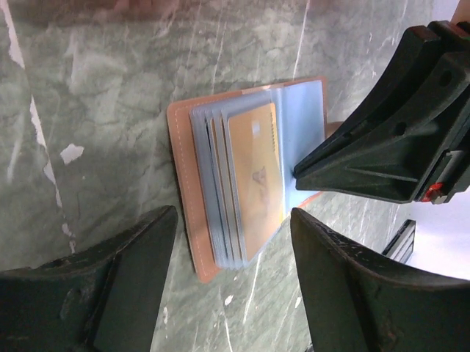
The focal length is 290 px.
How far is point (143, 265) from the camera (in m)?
0.100
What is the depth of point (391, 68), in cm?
17.4
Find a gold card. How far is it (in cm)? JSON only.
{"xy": [252, 128], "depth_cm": 16.1}
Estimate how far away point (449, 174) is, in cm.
17.9
